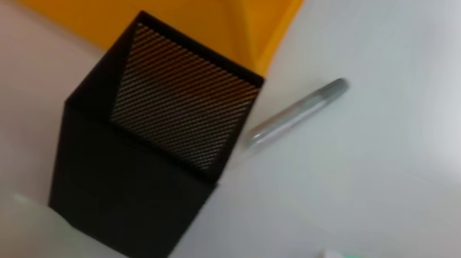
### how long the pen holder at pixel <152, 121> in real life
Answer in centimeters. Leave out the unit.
12.2

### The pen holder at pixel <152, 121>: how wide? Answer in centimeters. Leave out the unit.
7.1

